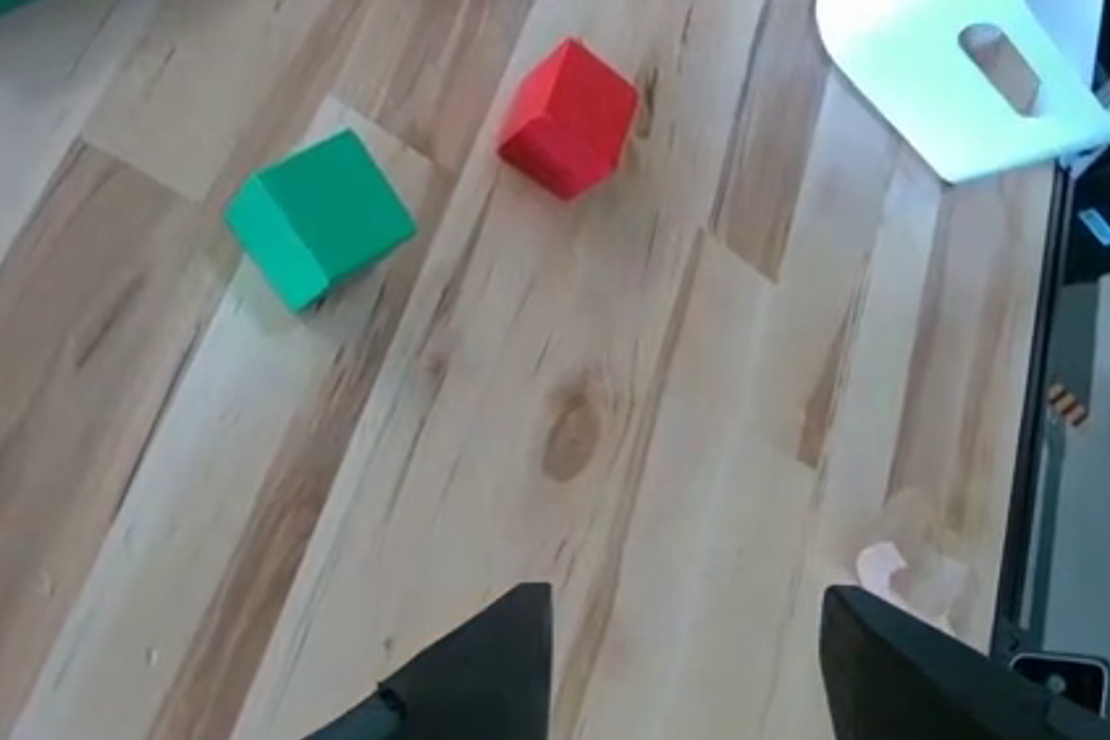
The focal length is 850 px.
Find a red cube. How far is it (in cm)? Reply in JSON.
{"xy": [570, 116], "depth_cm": 25.6}
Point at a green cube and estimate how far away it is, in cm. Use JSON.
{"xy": [318, 216], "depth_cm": 20.7}
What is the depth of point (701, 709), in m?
0.303
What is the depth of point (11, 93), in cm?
19.7
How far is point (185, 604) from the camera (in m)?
0.210
